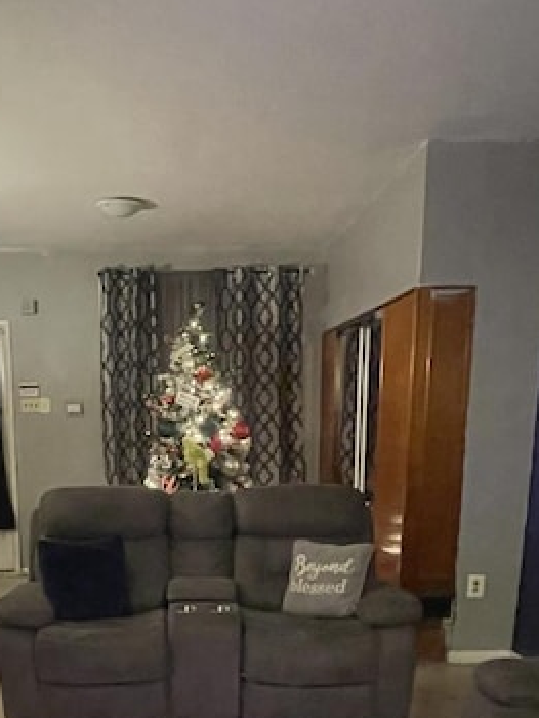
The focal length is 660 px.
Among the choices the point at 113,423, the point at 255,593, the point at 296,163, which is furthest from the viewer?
the point at 113,423

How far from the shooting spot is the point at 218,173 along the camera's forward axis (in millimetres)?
3814

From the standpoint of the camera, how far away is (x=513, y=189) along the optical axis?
358 centimetres

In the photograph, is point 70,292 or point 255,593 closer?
point 255,593

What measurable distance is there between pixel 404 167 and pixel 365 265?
30.0 inches

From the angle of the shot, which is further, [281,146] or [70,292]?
[70,292]

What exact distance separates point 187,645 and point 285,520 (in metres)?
0.88

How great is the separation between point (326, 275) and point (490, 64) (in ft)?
8.98

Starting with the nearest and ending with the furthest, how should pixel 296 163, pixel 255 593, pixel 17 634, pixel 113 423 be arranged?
pixel 17 634
pixel 255 593
pixel 296 163
pixel 113 423

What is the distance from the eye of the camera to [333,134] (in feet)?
11.1

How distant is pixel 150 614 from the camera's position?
273cm

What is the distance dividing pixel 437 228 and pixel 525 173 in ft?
1.49

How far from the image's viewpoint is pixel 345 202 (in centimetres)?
440

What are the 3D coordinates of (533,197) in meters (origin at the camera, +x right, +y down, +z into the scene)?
(1.16, -0.63, 3.60)

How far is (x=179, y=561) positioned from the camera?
308 cm

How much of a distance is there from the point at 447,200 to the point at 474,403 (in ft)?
3.02

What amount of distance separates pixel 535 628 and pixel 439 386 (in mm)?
1264

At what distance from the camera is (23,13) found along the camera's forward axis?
227cm

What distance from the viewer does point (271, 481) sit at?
531cm

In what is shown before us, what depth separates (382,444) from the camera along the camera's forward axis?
3.74m

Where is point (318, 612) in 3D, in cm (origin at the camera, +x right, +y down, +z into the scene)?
(22, 111, 277)

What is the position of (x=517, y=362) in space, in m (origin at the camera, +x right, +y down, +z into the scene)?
(1.14, 0.09, 3.50)

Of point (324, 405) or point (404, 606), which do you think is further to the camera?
point (324, 405)
